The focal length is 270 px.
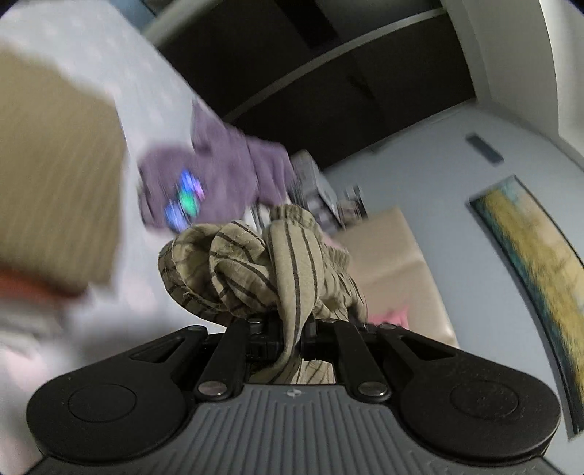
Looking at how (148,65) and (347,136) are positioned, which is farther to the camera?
(347,136)

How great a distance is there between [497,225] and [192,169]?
1505mm

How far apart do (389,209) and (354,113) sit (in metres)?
0.93

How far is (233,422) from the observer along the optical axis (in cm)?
4.7

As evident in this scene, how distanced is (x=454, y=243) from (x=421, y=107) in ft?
4.44

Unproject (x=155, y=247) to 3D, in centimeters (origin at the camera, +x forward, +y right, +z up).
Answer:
(52.2, -30.3, -2.3)

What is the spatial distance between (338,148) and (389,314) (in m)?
1.55

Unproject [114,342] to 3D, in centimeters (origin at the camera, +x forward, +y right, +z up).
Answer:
(34.4, -30.0, -17.5)

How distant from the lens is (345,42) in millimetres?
1590

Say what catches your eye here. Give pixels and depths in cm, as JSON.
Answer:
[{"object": "crumpled garment", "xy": [277, 270], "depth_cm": 11.3}]

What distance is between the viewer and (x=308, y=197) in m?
1.67

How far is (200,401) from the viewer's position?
0.05m

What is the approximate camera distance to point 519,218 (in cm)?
111.9

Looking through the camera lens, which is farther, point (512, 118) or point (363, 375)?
point (512, 118)

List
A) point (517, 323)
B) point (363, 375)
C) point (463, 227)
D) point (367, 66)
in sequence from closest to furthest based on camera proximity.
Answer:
point (363, 375) → point (517, 323) → point (463, 227) → point (367, 66)

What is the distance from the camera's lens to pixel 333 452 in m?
0.04

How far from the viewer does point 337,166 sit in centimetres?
238.5

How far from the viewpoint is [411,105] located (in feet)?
6.50
